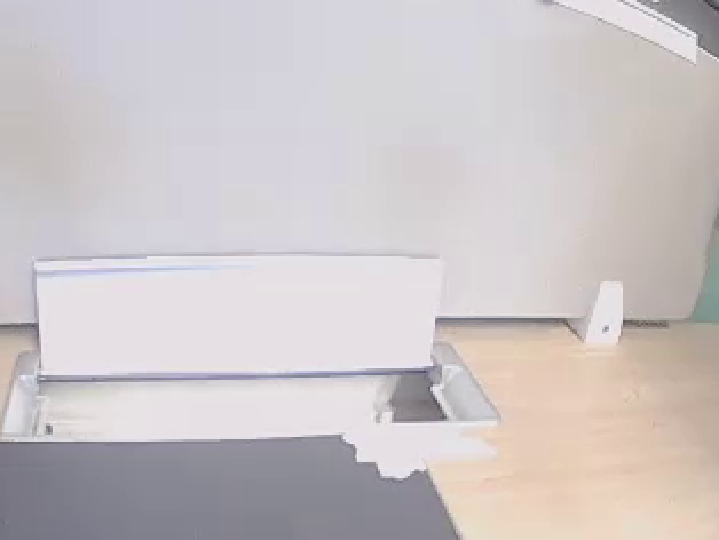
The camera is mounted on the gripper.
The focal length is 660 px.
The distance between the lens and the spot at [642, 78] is forty-nine centimetres.
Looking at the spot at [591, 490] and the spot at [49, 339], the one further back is the spot at [49, 339].
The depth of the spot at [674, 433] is forty-five centimetres.
